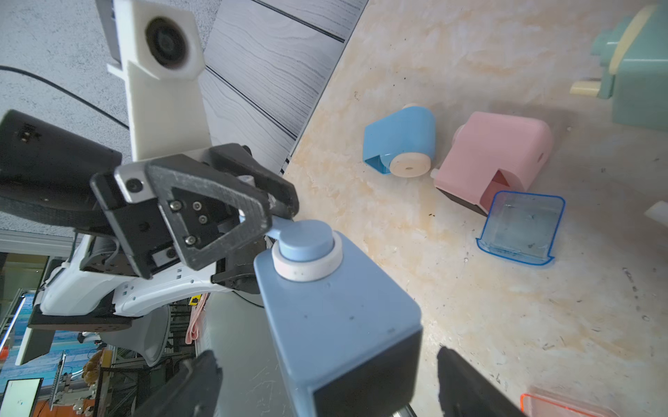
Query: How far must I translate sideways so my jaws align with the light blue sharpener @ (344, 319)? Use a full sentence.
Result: Centering the tool tip on the light blue sharpener @ (344, 319) calls for a sideways translation of 0.5 cm to the right.
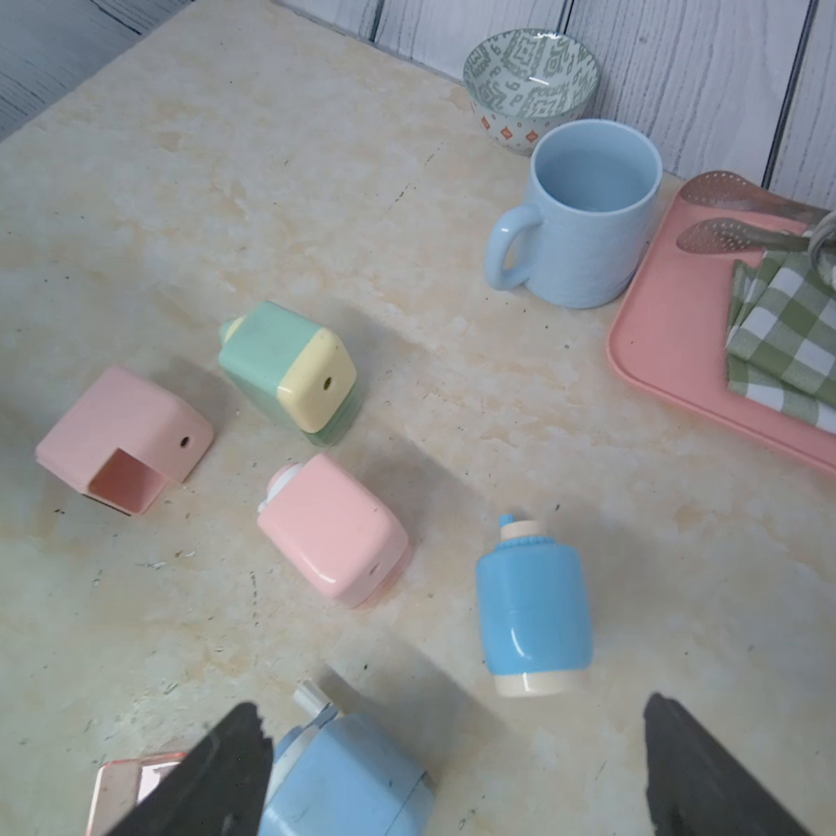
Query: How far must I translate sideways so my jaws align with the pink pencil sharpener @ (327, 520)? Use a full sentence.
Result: Centering the tool tip on the pink pencil sharpener @ (327, 520) calls for a sideways translation of 7.2 cm to the left.
